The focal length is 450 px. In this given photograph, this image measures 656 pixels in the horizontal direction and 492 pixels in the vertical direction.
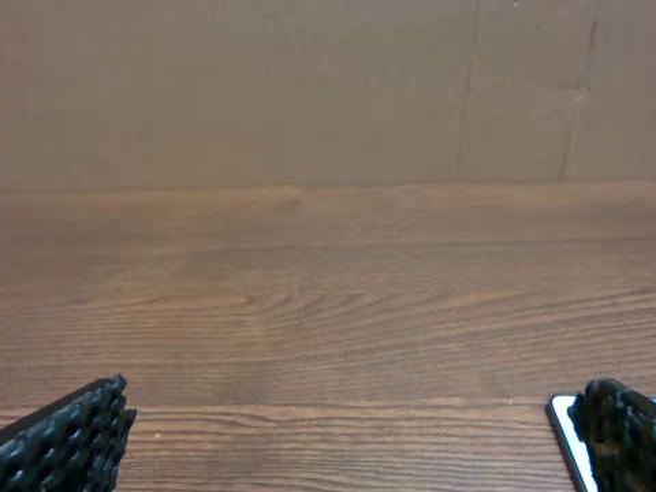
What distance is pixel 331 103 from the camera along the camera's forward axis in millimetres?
569

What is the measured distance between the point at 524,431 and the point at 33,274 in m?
0.465

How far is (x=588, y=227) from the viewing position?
0.491 m

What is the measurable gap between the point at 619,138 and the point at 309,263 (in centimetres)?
46.4

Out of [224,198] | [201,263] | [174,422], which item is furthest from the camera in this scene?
[224,198]

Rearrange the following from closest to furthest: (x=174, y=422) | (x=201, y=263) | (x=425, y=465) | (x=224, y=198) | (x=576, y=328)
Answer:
(x=425, y=465), (x=174, y=422), (x=576, y=328), (x=201, y=263), (x=224, y=198)

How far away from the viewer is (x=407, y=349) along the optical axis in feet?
1.115

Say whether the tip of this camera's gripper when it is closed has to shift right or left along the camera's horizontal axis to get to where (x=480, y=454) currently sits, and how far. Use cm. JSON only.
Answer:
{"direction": "right", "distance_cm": 9.0}

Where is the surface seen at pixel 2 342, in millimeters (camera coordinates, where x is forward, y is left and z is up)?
(367, 266, -79)

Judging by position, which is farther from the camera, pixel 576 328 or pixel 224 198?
pixel 224 198

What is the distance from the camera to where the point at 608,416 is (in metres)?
0.080

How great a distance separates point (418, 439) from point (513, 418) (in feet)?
0.210

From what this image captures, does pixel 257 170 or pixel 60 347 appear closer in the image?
pixel 60 347

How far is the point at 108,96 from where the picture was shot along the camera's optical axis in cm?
56.9

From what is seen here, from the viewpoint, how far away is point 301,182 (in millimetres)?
619

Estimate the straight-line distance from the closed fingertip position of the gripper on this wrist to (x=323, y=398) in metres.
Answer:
0.220

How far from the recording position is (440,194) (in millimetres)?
576

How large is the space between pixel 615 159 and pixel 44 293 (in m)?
0.706

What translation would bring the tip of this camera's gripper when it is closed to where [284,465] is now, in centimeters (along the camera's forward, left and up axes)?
(16.7, 2.7, -9.6)

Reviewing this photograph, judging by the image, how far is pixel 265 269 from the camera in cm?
44.2

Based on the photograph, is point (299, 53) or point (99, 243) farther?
point (299, 53)

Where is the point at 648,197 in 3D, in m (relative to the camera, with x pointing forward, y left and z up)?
(0.552, -0.409, 0.062)

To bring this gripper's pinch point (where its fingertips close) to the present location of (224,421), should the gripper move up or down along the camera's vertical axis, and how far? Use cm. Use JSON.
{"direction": "down", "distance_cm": 8.1}

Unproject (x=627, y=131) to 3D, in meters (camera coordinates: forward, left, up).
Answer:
(0.580, -0.402, 0.153)

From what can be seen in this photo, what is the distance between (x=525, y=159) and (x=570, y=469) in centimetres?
44.8

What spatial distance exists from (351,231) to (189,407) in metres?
0.265

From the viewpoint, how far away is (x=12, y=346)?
361mm
